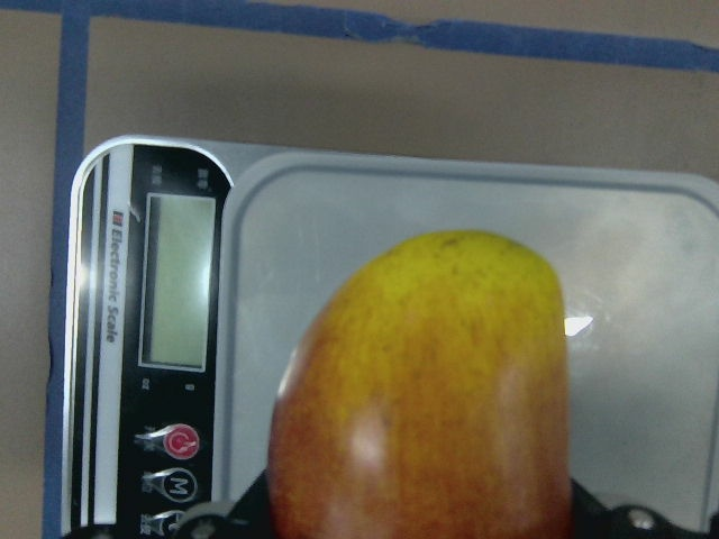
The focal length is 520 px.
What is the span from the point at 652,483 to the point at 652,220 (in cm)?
7.6

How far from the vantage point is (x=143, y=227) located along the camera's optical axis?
0.161m

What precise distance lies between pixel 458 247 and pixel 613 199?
0.167ft

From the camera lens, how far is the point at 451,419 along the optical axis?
0.103 meters

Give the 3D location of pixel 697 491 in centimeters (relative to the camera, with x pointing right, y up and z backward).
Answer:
(9.7, -6.4, -15.0)

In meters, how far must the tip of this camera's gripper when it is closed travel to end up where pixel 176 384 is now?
0.074

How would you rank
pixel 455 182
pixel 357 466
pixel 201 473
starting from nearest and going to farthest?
1. pixel 357 466
2. pixel 455 182
3. pixel 201 473

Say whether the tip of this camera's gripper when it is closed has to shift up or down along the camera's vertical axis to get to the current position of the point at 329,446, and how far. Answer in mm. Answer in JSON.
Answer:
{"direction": "up", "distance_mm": 22}

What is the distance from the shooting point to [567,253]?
0.145 meters

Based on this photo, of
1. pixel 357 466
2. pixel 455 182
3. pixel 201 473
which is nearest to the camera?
pixel 357 466

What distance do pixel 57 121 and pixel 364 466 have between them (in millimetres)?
160

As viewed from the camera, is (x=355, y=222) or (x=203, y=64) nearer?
(x=355, y=222)

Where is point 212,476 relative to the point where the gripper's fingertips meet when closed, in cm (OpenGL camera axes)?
(-5.9, -0.7, -0.4)

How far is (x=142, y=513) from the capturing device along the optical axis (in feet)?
0.556

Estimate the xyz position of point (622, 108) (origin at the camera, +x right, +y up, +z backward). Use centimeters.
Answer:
(8.8, 5.5, -17.6)

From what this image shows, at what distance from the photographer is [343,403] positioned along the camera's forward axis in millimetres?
108

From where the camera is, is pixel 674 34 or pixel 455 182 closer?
pixel 455 182

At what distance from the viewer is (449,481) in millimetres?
100

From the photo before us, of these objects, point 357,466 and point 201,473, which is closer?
point 357,466

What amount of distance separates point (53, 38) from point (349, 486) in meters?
0.178

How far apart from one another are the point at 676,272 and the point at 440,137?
0.083 meters

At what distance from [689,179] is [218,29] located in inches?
6.06

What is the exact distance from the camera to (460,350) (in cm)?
10.9

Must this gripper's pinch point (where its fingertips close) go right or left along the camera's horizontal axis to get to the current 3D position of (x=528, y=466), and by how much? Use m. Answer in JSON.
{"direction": "right", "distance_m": 0.021}

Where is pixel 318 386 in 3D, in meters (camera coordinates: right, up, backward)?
(-0.010, -0.025, -0.113)

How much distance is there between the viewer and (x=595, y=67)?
0.575 ft

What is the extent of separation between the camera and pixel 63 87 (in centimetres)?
18.0
